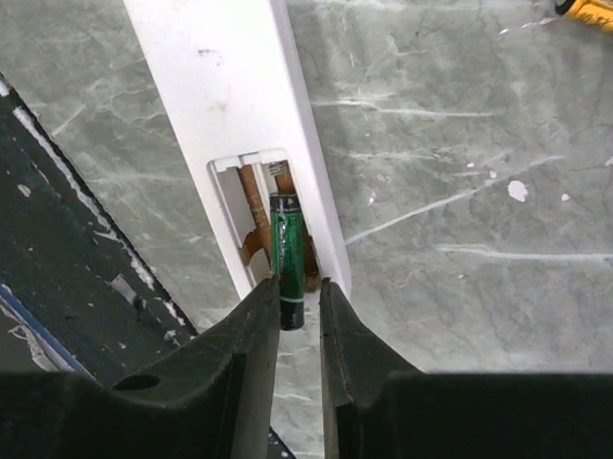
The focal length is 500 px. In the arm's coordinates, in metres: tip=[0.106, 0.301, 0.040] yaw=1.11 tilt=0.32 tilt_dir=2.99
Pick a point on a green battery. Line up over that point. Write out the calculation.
Green battery: pixel (285, 209)
Where the gripper would land: (300, 279)
Gap right in the image ≈ -0.005 m
Gap up in the image ≈ 0.021 m
Image right, in the arm's axes = (cos(yaw), sin(yaw)) = (cos(1.11), sin(1.11)) = (0.445, 0.896)
Image up, in the arm's axes = (-sin(yaw), cos(yaw)) = (-0.896, 0.445)
Move = gap right × image right + gap up × image up = -0.005 × (0.445, 0.896) + 0.021 × (-0.896, 0.445) = (-0.021, 0.005) m
Goal = tip + move = (0.106, 0.301) + (-0.021, 0.005) = (0.085, 0.306) m
Length of the move = √((-0.021)² + 0.005²) = 0.022 m
Lined up already (within 0.02 m)? 0.022 ≥ 0.02, so no
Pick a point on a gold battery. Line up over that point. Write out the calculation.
Gold battery: pixel (591, 1)
Where the gripper would land: (300, 279)
Gap right in the image ≈ 0.070 m
Gap up in the image ≈ 0.077 m
Image right, in the arm's axes = (cos(yaw), sin(yaw)) = (cos(1.11), sin(1.11)) = (0.445, 0.896)
Image up, in the arm's axes = (-sin(yaw), cos(yaw)) = (-0.896, 0.445)
Move = gap right × image right + gap up × image up = 0.070 × (0.445, 0.896) + 0.077 × (-0.896, 0.445) = (-0.038, 0.097) m
Goal = tip + move = (0.106, 0.301) + (-0.038, 0.097) = (0.068, 0.398) m
Length of the move = √((-0.038)² + 0.097²) = 0.104 m
Lined up already (within 0.02 m)? 0.104 ≥ 0.02, so no
